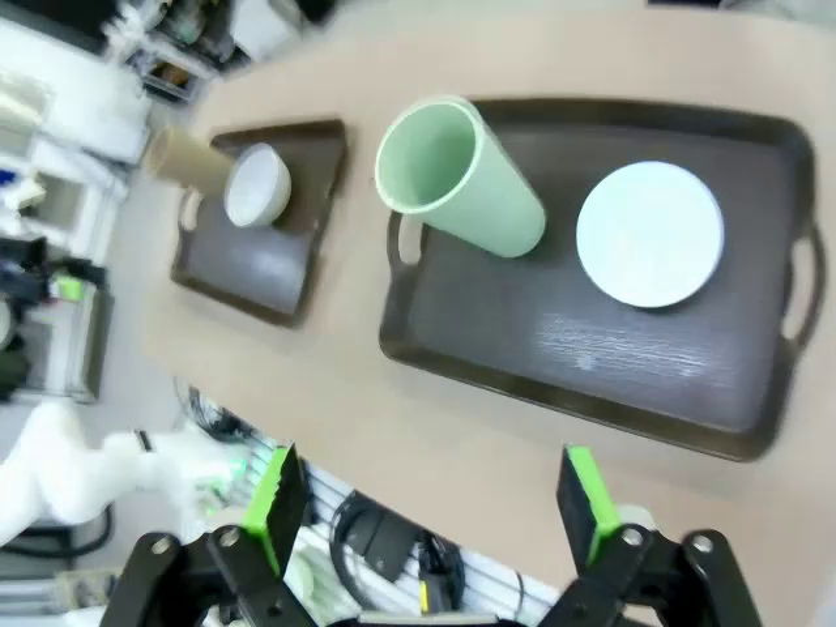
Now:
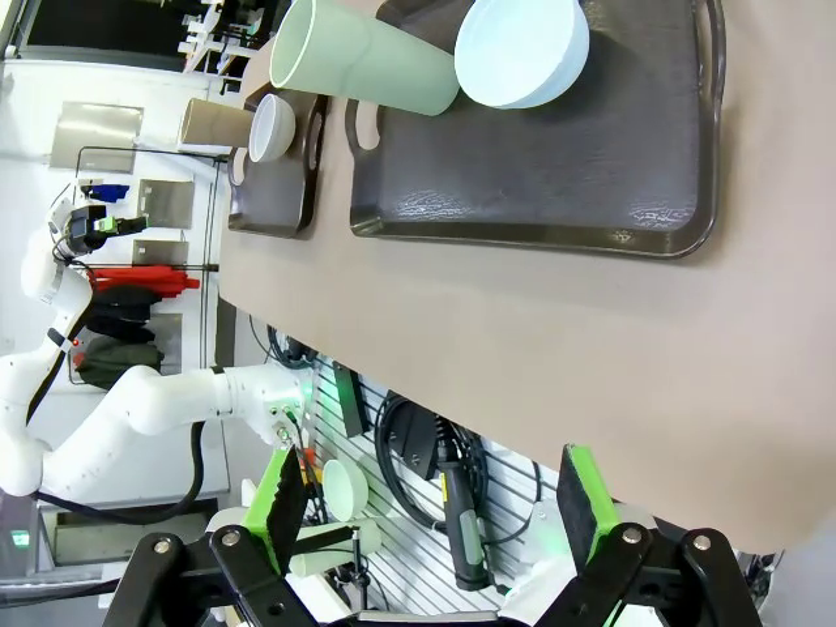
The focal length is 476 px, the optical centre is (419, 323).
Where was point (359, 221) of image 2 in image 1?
[389, 340]
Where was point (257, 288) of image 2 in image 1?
[204, 358]
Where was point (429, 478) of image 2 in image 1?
[394, 582]
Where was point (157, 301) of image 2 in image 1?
[32, 308]
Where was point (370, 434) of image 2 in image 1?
[320, 528]
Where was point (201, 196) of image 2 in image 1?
[93, 201]
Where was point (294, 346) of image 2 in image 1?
[226, 419]
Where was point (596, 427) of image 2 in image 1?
hidden
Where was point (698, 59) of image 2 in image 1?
[784, 295]
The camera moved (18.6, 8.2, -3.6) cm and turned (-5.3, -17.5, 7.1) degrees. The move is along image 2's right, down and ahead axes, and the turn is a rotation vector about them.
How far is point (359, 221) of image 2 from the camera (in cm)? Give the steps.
In image 1: (389, 340)
Lens distortion: small
Without the rotation = (389, 340) rotated by (5.3, 17.5, -7.1) degrees = (536, 290)
Parallax in x = 536 - 359 = 177 px
Pixels from centre = 536 - 419 = 117 px
Depth = (focal length · move right - pixels from centre · move ahead) / parallax = (476 · 18.6 - 117 · (-3.6)) / 177 = (8853.6 - (-421.2)) / 177 = 9274.8 / 177 = 52.4 cm
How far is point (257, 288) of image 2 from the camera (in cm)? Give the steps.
In image 1: (204, 358)
Lens distortion: too large to triangulate
Depth ≈ 85.1 cm
